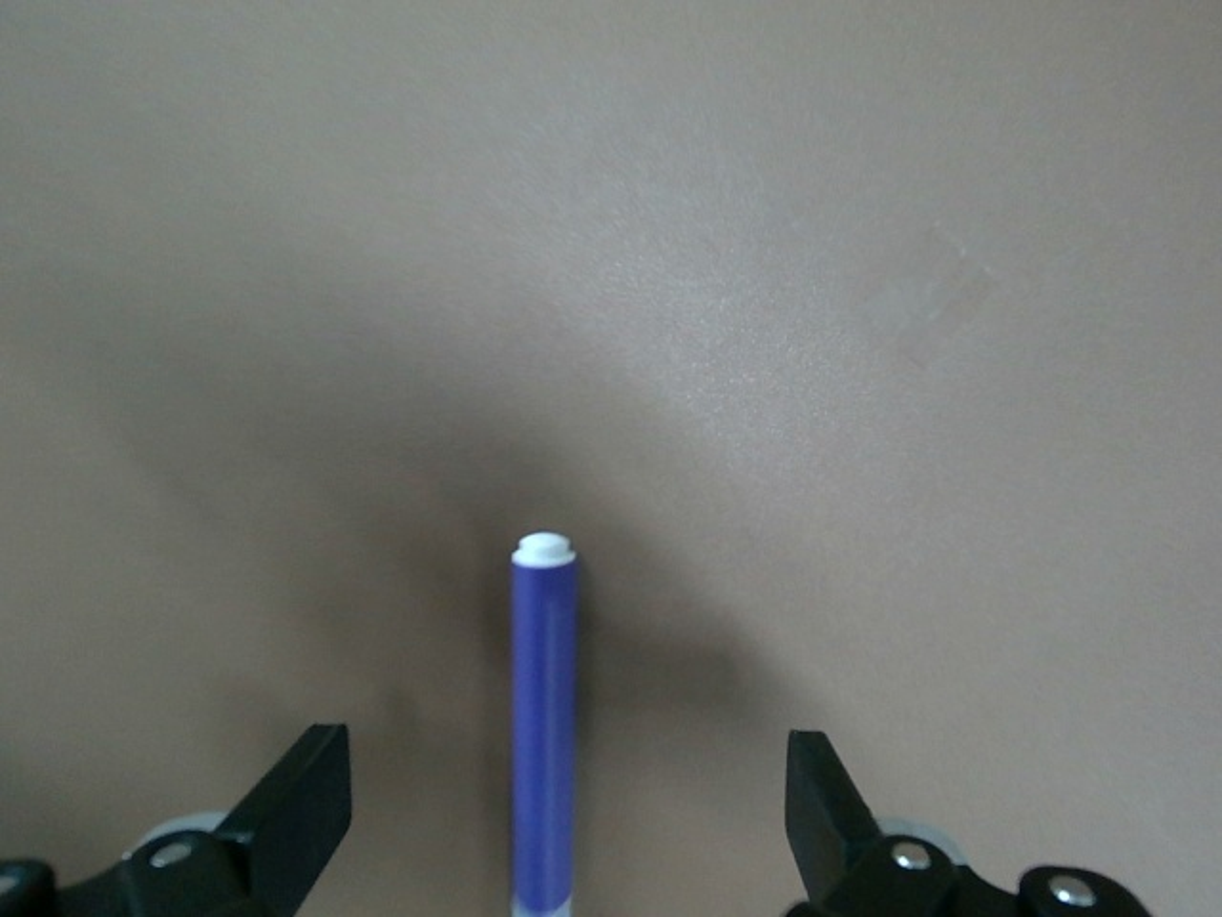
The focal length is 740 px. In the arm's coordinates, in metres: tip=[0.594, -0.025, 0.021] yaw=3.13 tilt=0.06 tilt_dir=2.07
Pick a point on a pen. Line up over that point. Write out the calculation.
Pen: at (545, 734)
Going straight down, the gripper lands at: (571, 724)
Gap right in the image ≈ -0.006 m
Gap up in the image ≈ -0.002 m
Image right, in the arm's axes = (cos(yaw), sin(yaw)) = (cos(3.13), sin(3.13)) = (-1.000, 0.012)
Image up, in the arm's axes = (-sin(yaw), cos(yaw)) = (-0.012, -1.000)
Move = gap right × image right + gap up × image up = -0.006 × (-1.000, 0.012) + (-0.002) × (-0.012, -1.000) = (0.006, 0.002) m
Goal = tip + move = (0.594, -0.025) + (0.006, 0.002) = (0.600, -0.023) m
Distance to move = √(0.006² + 0.002²) = 0.006 m
Lined up to begin with (within 0.02 m)? 0.006 < 0.02, so yes
